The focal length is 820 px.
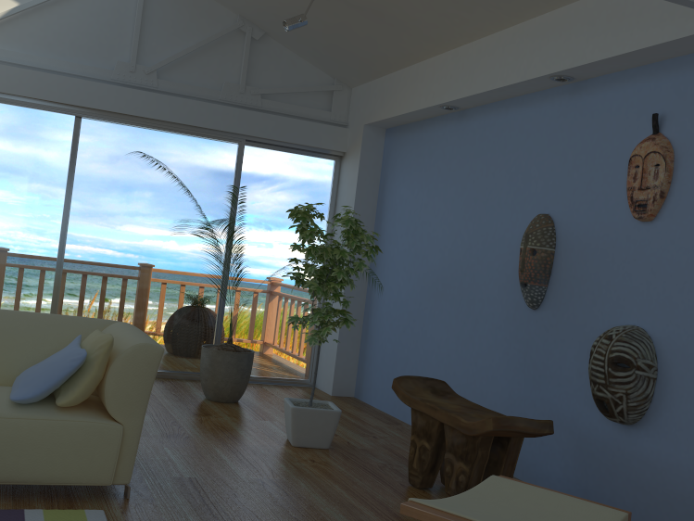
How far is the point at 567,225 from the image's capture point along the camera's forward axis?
445 cm

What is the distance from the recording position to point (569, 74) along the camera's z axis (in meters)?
4.38

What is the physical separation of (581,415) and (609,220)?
0.99 m

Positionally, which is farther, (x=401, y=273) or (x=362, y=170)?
(x=362, y=170)

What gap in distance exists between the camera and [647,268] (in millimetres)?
3881

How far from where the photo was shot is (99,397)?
353 cm

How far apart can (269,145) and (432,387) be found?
3.03m

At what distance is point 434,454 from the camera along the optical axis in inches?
159

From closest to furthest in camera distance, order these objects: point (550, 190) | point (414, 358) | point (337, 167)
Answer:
point (550, 190), point (414, 358), point (337, 167)

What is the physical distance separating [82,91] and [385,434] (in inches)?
132

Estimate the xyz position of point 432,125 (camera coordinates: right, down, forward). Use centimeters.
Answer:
(62, -98, 599)

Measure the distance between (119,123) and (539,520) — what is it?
4.82 metres

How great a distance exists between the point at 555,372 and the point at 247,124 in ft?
10.9

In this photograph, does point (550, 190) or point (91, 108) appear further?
point (91, 108)

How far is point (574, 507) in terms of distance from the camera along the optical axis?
2.53 metres

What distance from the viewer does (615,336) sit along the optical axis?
384 cm

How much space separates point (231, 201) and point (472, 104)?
1.90 meters

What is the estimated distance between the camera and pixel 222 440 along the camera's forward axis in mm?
4598

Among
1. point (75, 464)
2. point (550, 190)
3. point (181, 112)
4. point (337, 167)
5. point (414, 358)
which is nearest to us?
point (75, 464)

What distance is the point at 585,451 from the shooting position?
4135 millimetres

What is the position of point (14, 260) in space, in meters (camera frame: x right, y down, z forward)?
(-2.46, 0.00, 5.99)

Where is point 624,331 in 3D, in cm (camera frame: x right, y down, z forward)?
(128, 33, 385)
